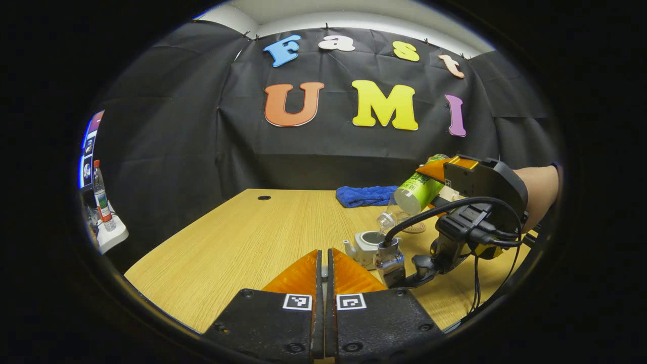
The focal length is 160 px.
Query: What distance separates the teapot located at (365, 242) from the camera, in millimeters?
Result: 219 mm
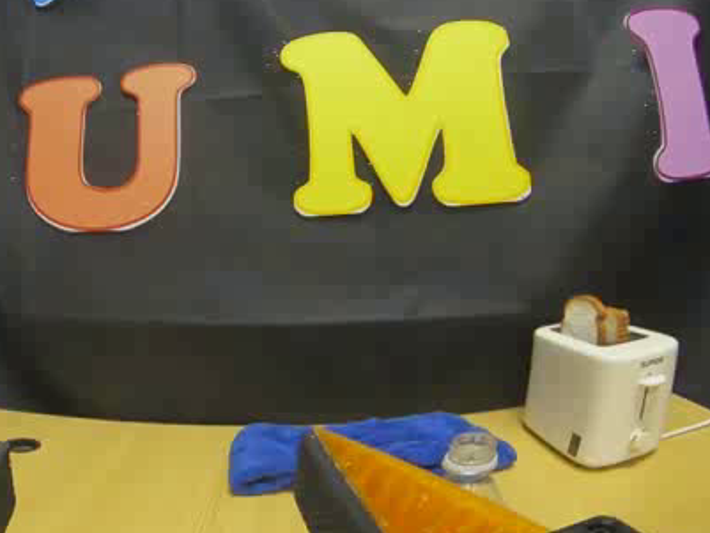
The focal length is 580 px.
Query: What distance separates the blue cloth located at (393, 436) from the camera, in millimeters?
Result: 640 mm
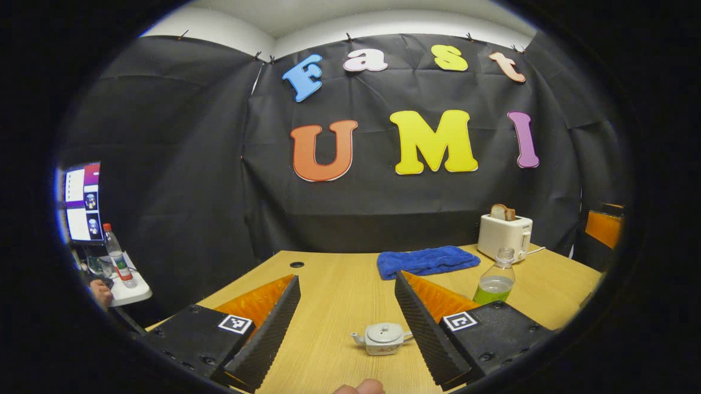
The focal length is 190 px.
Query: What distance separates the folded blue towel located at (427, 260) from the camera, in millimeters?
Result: 515 mm
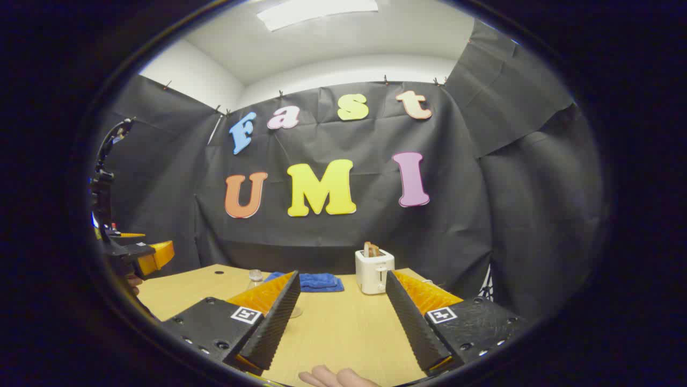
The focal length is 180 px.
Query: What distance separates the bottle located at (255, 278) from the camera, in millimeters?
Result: 293 mm
